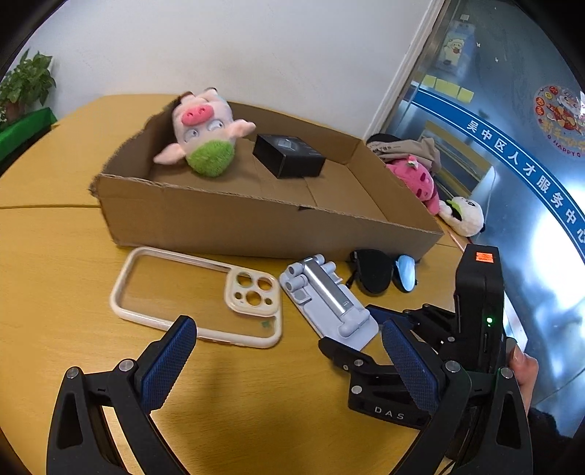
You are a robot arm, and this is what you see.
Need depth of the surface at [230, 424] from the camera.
The surface at [230, 424] sits about 12.1cm away.
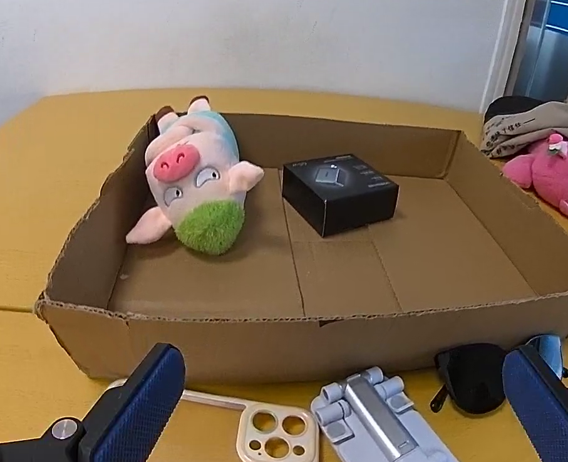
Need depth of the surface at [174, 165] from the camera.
The surface at [174, 165] sits about 33.0cm away.
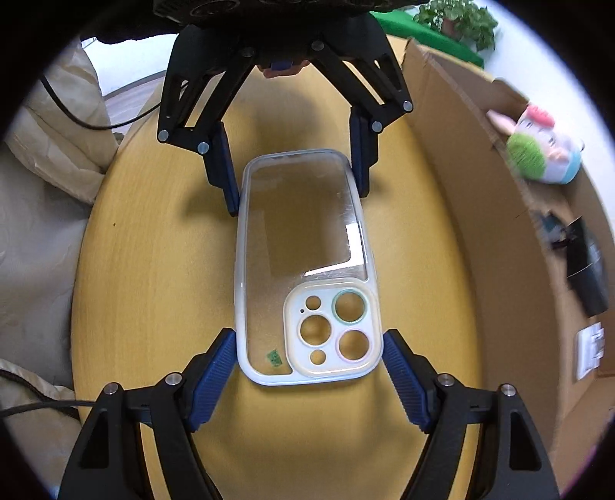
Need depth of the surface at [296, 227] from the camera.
The surface at [296, 227] sits about 16.3cm away.
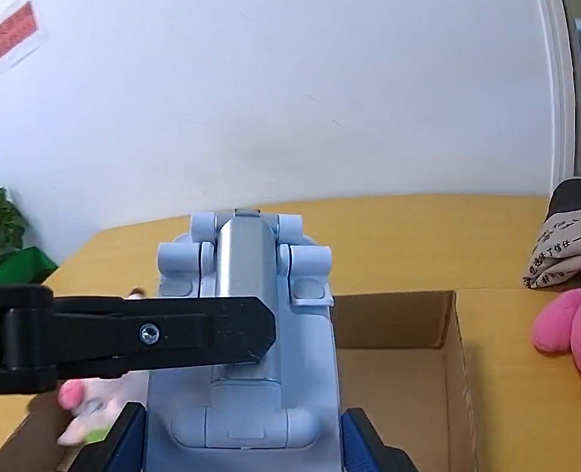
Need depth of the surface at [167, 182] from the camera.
The surface at [167, 182] sits about 96.1cm away.
